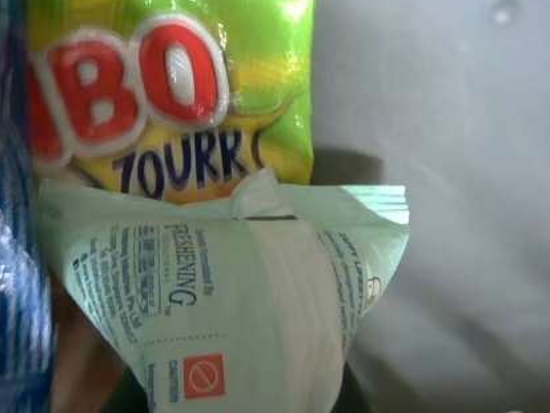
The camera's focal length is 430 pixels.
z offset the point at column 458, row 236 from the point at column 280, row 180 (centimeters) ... 4
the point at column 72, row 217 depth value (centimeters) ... 9
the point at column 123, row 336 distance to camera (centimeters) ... 7
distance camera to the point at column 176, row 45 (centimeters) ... 10
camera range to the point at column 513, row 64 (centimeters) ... 13
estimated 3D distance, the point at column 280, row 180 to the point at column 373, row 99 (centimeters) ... 4
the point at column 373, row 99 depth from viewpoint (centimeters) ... 13
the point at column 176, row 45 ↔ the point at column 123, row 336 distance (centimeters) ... 7
